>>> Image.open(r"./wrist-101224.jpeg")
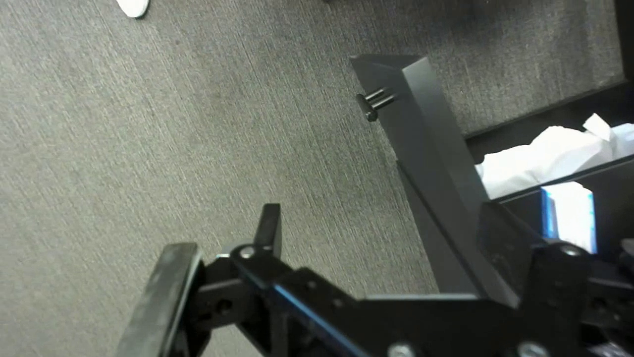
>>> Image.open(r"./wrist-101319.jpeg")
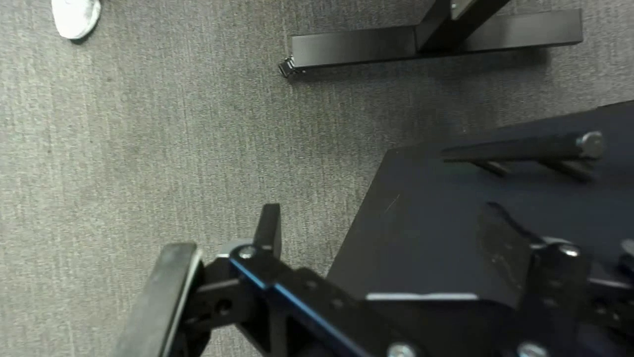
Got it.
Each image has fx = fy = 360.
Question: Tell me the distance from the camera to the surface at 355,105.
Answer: 824 millimeters.

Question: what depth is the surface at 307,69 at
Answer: 793 millimeters.

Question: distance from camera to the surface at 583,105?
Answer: 799 millimeters.

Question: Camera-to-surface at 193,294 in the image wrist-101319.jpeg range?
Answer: 103 millimeters.

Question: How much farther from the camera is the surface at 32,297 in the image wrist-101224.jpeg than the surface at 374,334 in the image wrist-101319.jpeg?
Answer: 1230 millimeters.

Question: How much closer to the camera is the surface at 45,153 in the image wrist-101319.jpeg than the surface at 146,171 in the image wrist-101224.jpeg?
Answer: 274 millimeters.

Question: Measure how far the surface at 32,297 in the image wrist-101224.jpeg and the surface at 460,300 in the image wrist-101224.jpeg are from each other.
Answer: 1654 millimeters.

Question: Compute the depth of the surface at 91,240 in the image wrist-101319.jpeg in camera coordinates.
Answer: 859 millimeters.

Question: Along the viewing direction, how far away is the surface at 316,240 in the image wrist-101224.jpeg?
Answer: 1172 millimeters.

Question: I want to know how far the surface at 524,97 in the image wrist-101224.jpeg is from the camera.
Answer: 977 millimeters.

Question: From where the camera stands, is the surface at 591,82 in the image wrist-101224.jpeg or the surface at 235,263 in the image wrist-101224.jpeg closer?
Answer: The surface at 235,263 in the image wrist-101224.jpeg.

